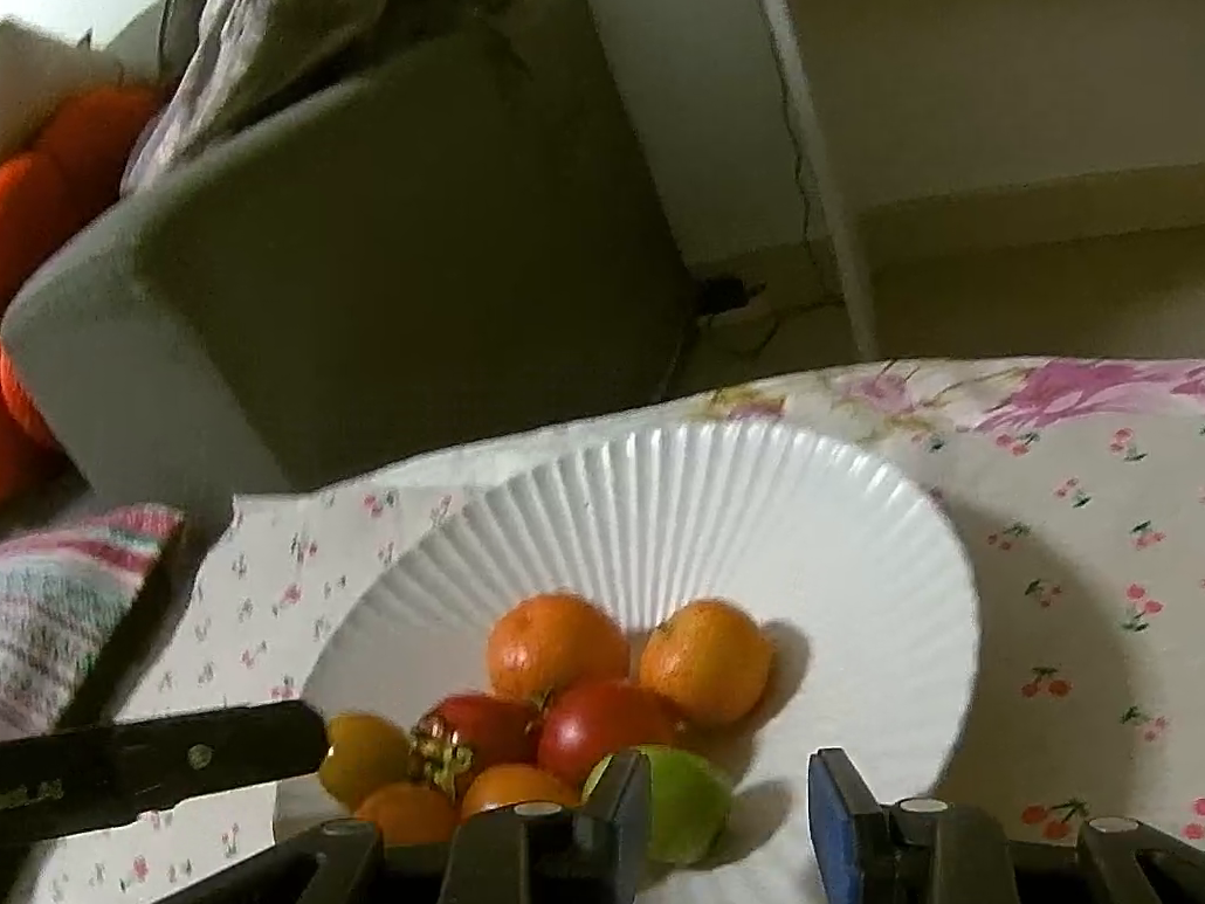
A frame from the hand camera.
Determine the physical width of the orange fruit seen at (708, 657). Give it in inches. 1.3
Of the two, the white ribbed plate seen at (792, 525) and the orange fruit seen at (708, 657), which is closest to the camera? orange fruit
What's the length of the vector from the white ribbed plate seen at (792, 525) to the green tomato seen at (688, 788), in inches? 4.1
